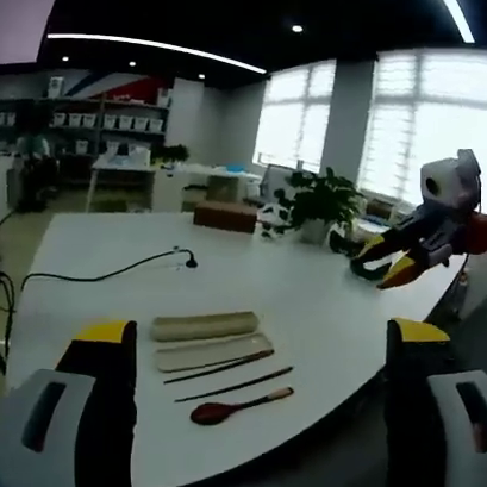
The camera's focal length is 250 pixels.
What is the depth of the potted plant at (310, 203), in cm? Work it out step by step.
Real size ≈ 41.4 cm
Edge pixels: (277, 199), (357, 211)
Apparent size = √((357 − 277)² + (211 − 199)²) = 81 px
Distance from the camera = focal length × real size / apparent size = 250 × 41.4 / 81 = 127.8 cm
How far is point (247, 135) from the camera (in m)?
5.10
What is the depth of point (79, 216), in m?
0.94
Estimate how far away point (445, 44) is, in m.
1.85
